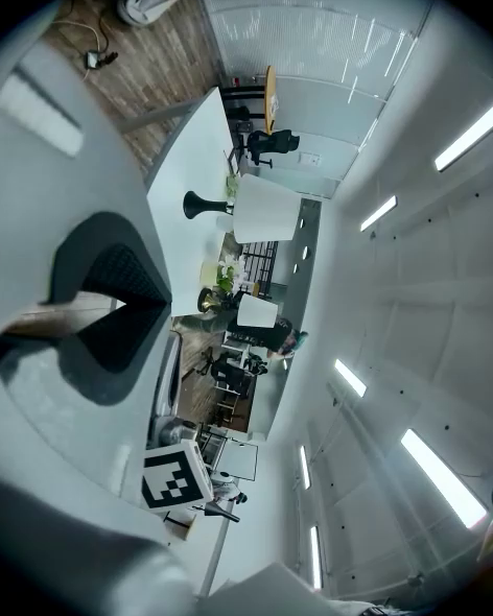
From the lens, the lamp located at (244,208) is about 0.4 m away.
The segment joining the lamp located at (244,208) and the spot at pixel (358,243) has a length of 4.7 m.
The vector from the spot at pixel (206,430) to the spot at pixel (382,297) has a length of 6.0 m.
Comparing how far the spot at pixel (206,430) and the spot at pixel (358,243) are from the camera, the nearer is the spot at pixel (358,243).
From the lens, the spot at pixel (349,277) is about 3.6 m away.
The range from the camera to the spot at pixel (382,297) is 2.8 m.
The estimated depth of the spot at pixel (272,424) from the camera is 4.3 m.
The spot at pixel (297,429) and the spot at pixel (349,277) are 4.7 m apart.
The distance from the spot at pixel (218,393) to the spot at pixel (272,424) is 2.1 m.
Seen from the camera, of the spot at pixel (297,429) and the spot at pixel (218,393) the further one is the spot at pixel (218,393).
